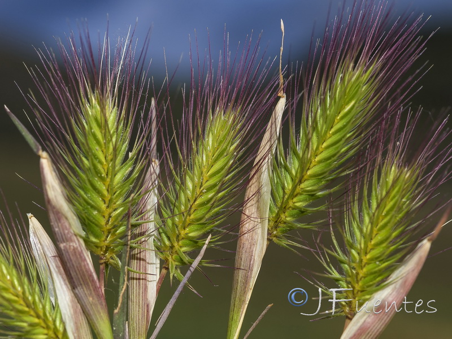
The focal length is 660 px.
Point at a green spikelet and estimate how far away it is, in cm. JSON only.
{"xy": [319, 149], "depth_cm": 10.9}
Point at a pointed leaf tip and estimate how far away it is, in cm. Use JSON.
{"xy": [25, 132], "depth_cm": 9.1}
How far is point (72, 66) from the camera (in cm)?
10.6
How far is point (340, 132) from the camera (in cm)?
10.9
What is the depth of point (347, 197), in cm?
11.1
